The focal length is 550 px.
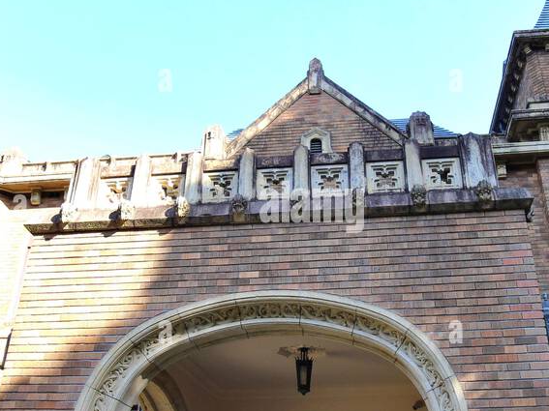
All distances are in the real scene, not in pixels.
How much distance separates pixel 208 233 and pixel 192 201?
0.55 meters

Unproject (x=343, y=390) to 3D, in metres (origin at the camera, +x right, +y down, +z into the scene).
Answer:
(1.49, 3.97, 11.30)

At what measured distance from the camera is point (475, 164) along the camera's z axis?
7.33 m

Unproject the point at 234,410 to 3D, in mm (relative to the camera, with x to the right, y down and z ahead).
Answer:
(-832, 4479, 11613)

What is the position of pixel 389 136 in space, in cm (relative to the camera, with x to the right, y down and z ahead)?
(321, -184, 1501)

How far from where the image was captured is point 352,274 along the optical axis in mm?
6750

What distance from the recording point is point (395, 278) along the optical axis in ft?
21.8

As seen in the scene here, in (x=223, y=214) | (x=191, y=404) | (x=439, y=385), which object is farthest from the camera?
(x=191, y=404)

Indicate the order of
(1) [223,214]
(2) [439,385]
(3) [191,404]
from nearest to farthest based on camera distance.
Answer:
(2) [439,385], (1) [223,214], (3) [191,404]

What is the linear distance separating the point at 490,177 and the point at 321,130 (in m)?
8.60

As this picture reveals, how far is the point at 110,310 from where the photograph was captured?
705 centimetres

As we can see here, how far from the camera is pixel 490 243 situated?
21.9 feet

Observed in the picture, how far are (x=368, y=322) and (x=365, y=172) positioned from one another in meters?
2.14

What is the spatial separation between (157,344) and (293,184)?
2764 millimetres

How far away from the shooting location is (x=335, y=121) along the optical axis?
15.6 meters

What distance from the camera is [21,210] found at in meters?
14.0

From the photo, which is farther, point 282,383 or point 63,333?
point 282,383

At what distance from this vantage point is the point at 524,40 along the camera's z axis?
46.2ft

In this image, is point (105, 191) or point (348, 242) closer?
point (348, 242)

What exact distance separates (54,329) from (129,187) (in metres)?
2.23

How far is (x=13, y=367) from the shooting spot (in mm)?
6839

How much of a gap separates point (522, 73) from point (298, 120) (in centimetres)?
629
